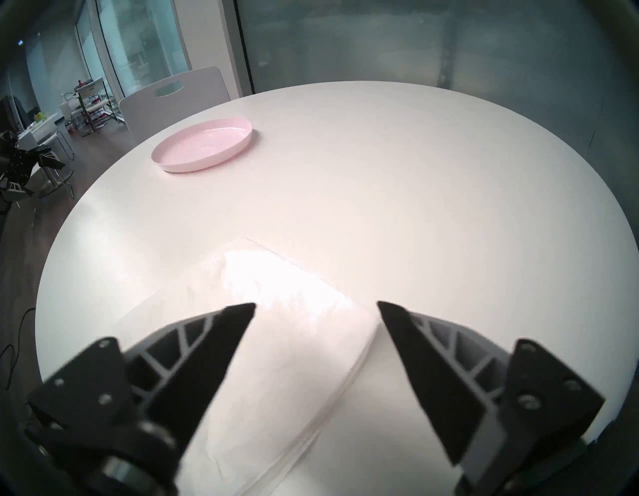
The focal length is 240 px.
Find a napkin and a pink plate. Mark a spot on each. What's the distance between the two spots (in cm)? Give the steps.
Napkin: at (302, 348), depth: about 16.8 cm
Pink plate: at (203, 145), depth: about 43.2 cm
Gap in the image plane: about 32.4 cm
Depth gap = 43.2 - 16.8 = 26.4 cm
Total distance = sqrt(gap in the image plane^2 + depth gap^2) = sqrt(32.4^2 + 26.4^2) = 41.8 cm
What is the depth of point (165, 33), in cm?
144.3
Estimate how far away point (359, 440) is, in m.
0.127
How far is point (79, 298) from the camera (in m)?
0.214
